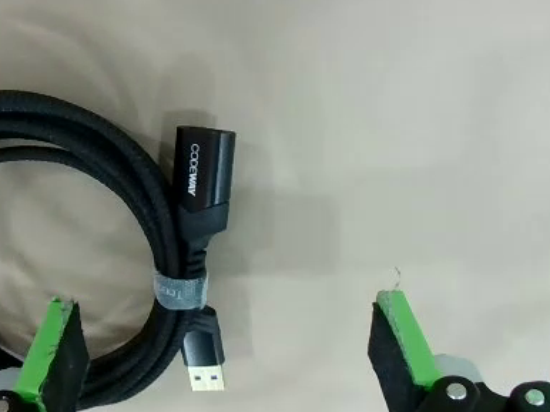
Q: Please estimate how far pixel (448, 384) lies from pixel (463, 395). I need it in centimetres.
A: 0.5 cm
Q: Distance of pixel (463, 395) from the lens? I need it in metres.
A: 0.098 m
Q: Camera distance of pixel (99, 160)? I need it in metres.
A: 0.141 m
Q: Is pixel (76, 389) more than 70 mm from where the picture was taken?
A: yes
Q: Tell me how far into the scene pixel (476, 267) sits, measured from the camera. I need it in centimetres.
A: 19.3 cm
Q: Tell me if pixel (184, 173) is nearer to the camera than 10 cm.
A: no
